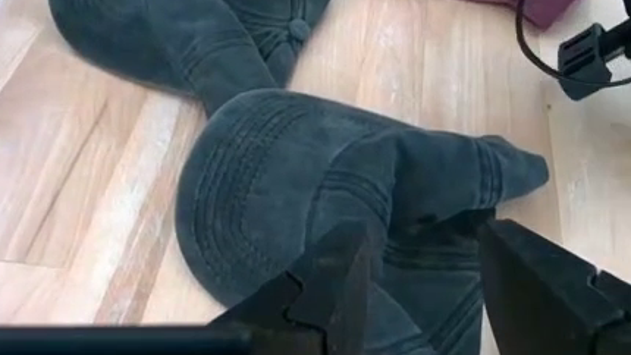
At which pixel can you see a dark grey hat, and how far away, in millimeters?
(332, 198), 242 millimeters

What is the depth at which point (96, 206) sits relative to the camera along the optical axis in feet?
0.978

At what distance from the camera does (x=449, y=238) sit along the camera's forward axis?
10.60 inches

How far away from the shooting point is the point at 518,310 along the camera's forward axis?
0.080 meters

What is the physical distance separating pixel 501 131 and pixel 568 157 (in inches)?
1.92

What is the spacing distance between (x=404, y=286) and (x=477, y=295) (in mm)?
40

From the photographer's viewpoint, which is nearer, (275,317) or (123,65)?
(275,317)

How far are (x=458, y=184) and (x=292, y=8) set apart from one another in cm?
19.2

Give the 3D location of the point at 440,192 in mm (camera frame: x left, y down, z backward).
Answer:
(-68, 8, -252)

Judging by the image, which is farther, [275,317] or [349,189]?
[349,189]

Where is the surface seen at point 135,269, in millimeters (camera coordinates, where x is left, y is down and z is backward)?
(97, 50, -280)

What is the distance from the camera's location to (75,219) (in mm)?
295

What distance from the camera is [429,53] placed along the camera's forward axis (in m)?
0.350

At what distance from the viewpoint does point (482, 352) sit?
251mm

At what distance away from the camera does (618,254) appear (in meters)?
0.273

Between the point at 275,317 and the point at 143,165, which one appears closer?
the point at 275,317

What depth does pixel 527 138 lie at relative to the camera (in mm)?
313

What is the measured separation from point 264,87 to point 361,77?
76mm
